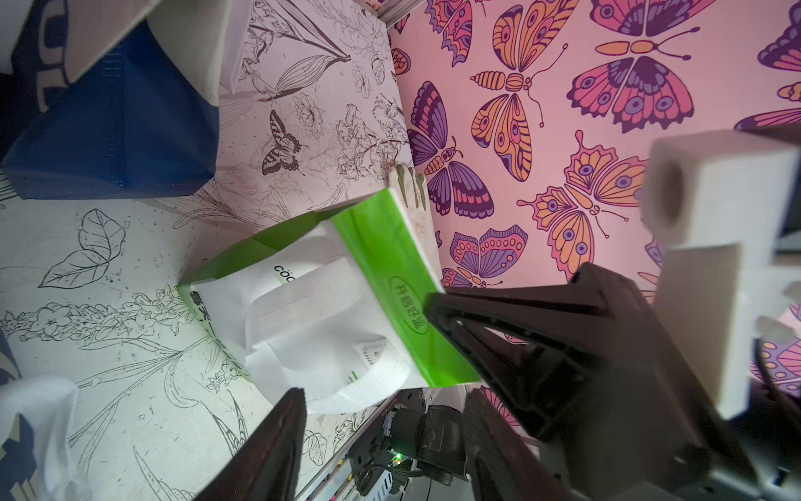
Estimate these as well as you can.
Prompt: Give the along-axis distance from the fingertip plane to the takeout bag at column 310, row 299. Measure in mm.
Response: 69 mm forward.

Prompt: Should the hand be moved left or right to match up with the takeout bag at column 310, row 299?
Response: From what I can see, left.

